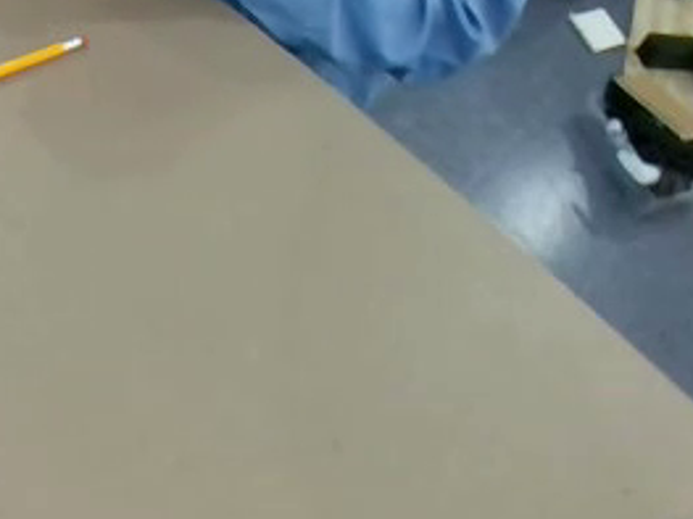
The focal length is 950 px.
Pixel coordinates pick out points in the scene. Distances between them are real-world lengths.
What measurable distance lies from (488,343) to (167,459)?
0.724 feet

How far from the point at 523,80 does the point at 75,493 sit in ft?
5.92

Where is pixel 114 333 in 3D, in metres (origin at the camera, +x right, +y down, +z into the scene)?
(-0.130, 0.040, 0.525)

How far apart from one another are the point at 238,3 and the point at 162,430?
0.33 m

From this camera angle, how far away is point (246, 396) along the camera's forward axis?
532mm

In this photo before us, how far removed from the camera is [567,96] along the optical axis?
7.001 ft

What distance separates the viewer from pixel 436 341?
592mm

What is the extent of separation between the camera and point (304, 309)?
0.57 m

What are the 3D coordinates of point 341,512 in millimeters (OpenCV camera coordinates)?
(-2, 139, 516)

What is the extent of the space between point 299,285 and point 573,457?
20.2cm

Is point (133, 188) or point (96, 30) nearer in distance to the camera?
point (133, 188)

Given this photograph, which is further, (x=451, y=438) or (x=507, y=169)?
(x=507, y=169)

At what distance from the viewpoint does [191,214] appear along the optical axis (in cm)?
57.9

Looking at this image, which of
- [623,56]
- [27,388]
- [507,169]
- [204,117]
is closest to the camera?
[27,388]

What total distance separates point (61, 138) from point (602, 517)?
16.19 inches

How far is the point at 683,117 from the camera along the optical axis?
7.181 ft

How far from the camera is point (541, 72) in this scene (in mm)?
2145

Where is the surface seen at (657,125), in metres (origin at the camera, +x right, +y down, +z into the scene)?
(0.667, -0.295, 1.979)

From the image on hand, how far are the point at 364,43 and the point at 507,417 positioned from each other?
289mm

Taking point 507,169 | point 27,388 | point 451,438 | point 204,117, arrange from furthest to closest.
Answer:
point 507,169 → point 204,117 → point 451,438 → point 27,388

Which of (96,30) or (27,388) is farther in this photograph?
(96,30)

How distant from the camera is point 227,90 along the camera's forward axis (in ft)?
2.09

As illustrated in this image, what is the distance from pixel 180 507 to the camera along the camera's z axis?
1.599 ft
